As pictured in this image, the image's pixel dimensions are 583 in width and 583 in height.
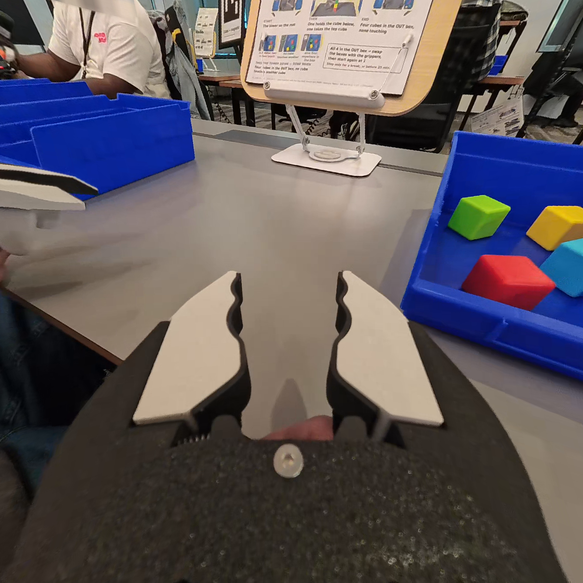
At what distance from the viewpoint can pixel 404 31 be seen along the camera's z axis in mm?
366

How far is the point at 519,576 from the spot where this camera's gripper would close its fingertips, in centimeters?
12.4

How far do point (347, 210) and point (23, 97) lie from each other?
1033 millimetres

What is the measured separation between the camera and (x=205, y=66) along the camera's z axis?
289.4 centimetres

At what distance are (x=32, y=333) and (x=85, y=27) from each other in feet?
4.740

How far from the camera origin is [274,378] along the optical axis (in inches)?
7.24

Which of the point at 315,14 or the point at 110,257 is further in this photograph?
the point at 315,14

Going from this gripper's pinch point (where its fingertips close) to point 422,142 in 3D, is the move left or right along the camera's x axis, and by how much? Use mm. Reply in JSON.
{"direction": "right", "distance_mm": 886}

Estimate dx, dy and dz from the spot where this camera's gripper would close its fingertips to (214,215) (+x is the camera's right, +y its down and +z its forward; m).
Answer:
(-0.114, -0.103, 0.220)

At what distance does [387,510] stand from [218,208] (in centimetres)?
39.8

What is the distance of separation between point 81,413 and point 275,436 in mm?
120

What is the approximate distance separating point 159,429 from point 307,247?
272mm

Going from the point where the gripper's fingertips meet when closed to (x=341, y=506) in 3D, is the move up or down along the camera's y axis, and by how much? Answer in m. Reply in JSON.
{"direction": "down", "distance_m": 0.048}

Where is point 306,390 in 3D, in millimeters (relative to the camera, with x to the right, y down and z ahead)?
(11, 72, 177)

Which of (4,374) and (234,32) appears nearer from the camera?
(4,374)

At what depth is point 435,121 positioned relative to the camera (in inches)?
60.08

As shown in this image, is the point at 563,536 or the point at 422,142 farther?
the point at 422,142

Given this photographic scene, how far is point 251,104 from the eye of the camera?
4.877ft

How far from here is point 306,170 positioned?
0.511 metres

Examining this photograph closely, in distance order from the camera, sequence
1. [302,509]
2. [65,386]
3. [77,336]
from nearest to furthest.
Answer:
1. [302,509]
2. [77,336]
3. [65,386]

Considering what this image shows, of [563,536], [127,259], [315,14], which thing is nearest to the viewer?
[563,536]

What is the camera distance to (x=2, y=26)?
2.871 ft

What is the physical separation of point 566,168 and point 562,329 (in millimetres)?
286

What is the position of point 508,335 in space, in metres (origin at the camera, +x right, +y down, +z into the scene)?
(0.152, 0.031, 0.171)

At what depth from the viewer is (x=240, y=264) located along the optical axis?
28.3 cm

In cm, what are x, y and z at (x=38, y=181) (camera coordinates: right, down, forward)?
(-24.4, -10.6, 23.6)

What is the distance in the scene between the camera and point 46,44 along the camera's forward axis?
3016 millimetres
